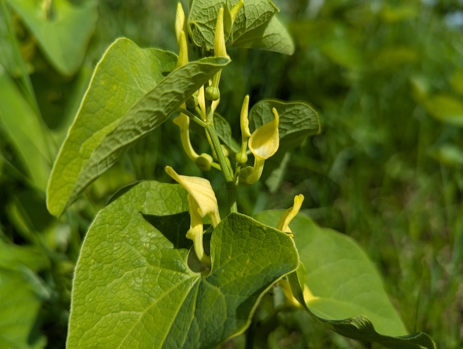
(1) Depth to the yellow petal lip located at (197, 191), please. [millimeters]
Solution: Roughly 201 mm
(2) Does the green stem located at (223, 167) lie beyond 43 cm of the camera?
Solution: No
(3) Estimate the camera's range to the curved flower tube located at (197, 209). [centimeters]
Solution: Roughly 20.2 cm
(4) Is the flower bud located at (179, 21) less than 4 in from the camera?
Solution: No
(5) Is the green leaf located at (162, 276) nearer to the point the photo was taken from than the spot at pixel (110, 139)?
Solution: No
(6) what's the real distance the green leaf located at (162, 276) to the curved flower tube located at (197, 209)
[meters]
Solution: Roughly 0.023 m
